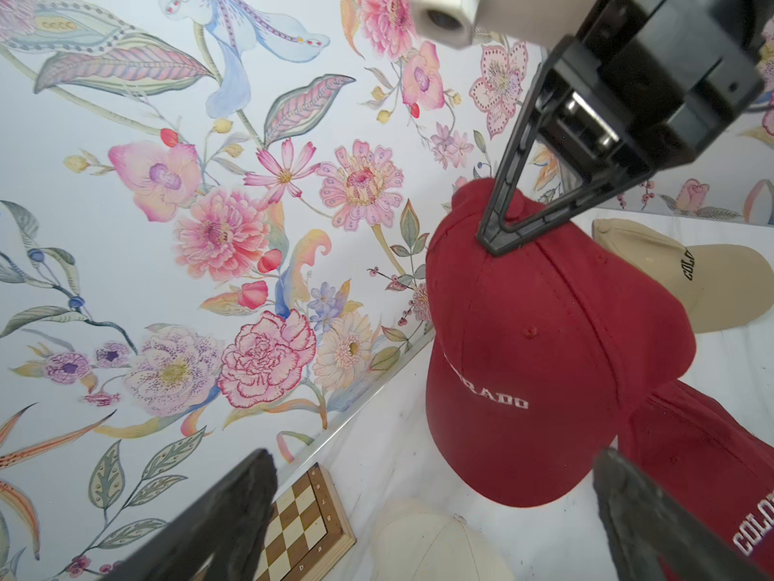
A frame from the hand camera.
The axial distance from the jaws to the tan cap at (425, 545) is 10.0 centimeters.
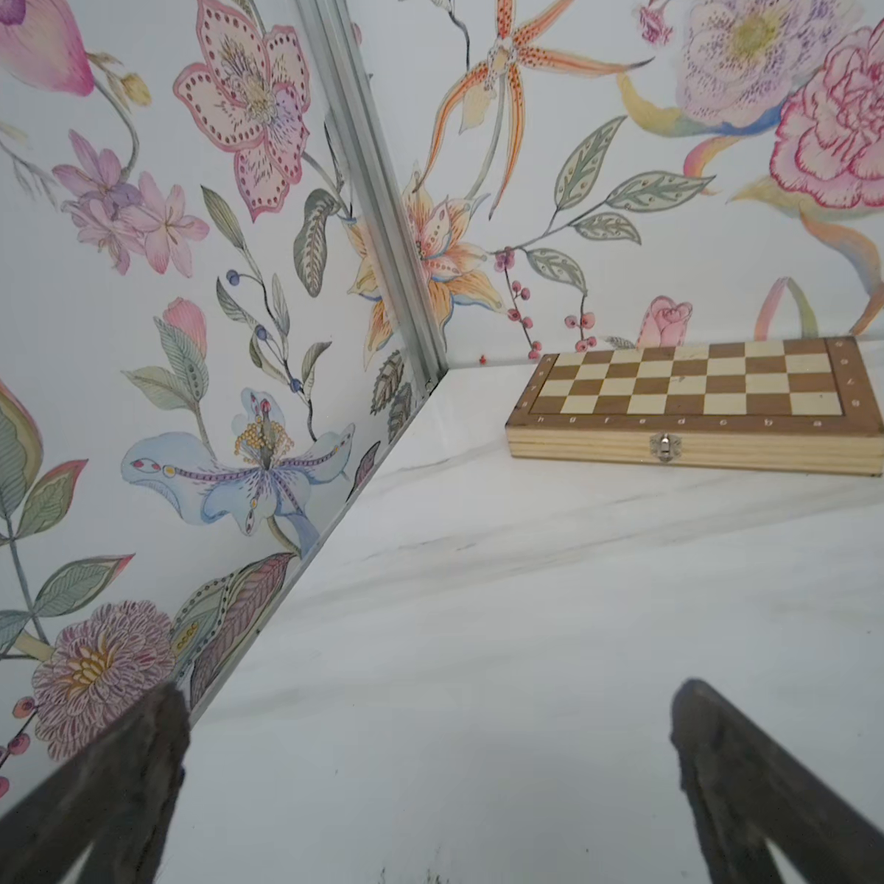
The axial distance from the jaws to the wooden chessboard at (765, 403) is 24.2 centimeters.
